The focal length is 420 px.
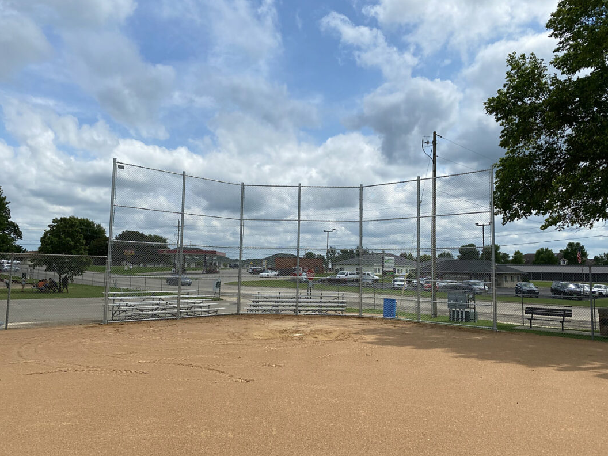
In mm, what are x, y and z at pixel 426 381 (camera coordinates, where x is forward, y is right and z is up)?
(6406, 1897, -2367)

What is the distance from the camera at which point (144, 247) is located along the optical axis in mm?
12675

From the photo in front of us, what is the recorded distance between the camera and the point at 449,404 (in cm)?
529

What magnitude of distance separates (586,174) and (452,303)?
17.9 feet

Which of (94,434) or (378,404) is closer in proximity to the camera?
(94,434)

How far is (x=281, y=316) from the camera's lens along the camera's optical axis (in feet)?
47.6

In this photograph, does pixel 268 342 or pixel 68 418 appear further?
pixel 268 342

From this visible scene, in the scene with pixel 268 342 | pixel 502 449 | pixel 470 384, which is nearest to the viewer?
pixel 502 449

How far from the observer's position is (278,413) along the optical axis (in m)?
4.88

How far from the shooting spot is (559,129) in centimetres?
1241

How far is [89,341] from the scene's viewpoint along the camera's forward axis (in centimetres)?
932

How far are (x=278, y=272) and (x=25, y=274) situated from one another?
1191cm

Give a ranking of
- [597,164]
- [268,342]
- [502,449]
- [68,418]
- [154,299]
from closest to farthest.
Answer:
1. [502,449]
2. [68,418]
3. [268,342]
4. [597,164]
5. [154,299]

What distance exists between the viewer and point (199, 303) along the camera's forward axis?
1420 cm

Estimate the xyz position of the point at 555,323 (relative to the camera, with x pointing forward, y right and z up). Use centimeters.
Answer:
(1514, 920, -350)

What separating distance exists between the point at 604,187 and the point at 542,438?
9.60 meters

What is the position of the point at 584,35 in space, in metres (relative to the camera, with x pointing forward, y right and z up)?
(11.57, 7.84, 5.38)

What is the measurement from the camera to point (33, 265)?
14.1m

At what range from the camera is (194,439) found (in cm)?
410

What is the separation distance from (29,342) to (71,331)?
62.8 inches

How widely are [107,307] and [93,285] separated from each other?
2045 cm

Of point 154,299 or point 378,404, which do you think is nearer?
point 378,404

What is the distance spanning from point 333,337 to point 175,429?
643 cm
